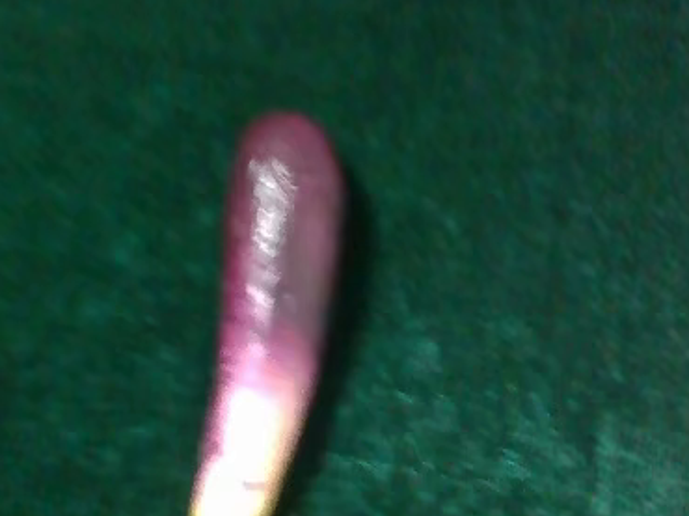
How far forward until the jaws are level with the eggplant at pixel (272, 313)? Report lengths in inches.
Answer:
9.7 in.
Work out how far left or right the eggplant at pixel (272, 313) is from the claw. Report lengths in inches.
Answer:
Right: 0.7 in.
